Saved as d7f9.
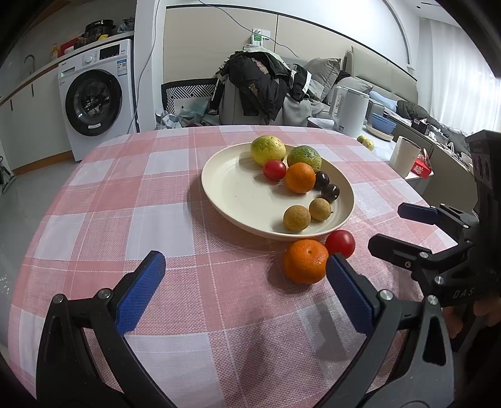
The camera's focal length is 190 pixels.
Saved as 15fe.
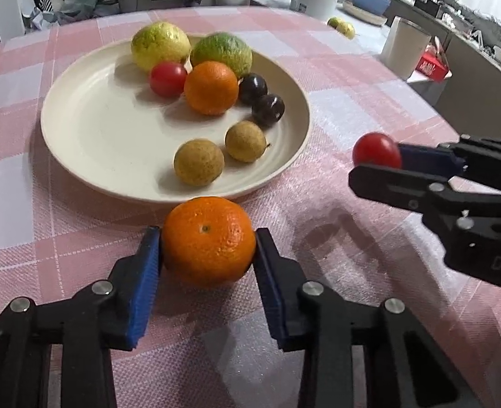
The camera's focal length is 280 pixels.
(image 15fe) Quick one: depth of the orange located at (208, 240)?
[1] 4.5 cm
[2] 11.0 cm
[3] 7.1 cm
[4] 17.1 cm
2
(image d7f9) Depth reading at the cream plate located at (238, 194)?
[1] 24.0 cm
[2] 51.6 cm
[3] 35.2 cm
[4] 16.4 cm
1
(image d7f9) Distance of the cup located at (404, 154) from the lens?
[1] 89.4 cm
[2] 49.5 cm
2
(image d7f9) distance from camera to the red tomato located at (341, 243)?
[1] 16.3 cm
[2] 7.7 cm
1
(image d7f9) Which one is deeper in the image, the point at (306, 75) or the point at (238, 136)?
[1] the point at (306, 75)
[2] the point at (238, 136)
1
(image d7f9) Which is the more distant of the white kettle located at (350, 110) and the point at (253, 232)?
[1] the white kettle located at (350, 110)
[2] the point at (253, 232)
1
